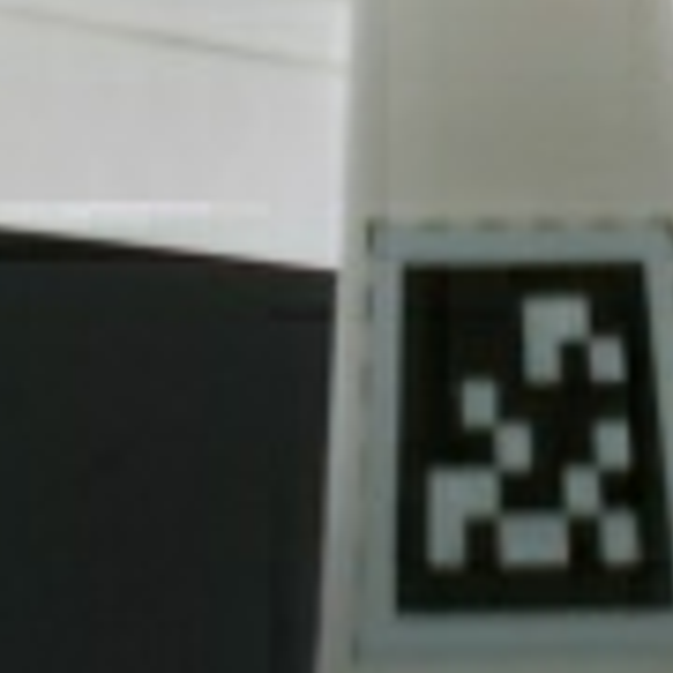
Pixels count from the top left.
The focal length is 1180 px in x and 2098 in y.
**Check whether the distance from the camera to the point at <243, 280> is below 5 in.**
No

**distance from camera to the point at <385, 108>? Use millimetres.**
99 mm

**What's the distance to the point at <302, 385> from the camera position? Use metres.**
0.241 m

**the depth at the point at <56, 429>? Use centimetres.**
23.9 cm

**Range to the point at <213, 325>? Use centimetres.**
23.5 cm

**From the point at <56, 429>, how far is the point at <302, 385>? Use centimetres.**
4.8 cm

